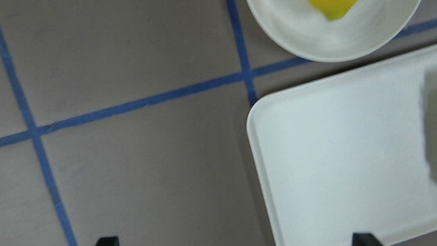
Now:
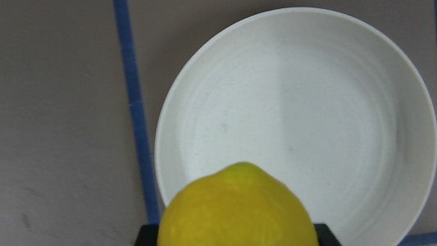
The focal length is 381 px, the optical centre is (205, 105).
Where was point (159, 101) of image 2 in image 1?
out of view
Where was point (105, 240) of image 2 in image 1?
[206, 51]
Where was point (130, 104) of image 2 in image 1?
out of view
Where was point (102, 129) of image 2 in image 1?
out of view
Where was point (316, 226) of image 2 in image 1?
on the gripper
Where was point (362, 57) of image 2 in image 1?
out of view
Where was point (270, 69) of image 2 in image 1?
out of view
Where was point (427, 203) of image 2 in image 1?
out of view
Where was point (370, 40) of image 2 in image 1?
out of view
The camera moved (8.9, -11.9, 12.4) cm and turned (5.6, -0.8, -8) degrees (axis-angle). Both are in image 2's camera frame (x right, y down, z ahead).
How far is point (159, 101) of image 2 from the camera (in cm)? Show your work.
Match in image 1: out of view, so can't triangulate
Depth ~ 27.8 cm
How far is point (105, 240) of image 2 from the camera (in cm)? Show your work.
Match in image 1: (206, 51)
Lens distortion: small
Corrected for the turn = (206, 51) rotated by (-5.6, 0.8, 8) degrees = (216, 89)
Shift in y = 89 - 240 = -151 px
Pixels from centre = 89 - 105 = -16 px
Depth = (focal length * move down - pixels from centre * move ahead) / shift = (381 * (-11.9) - (-16) * 12.4) / (-151) = (-4533.9 - (-198.4)) / (-151) = -4335.5 / (-151) = 28.7 cm
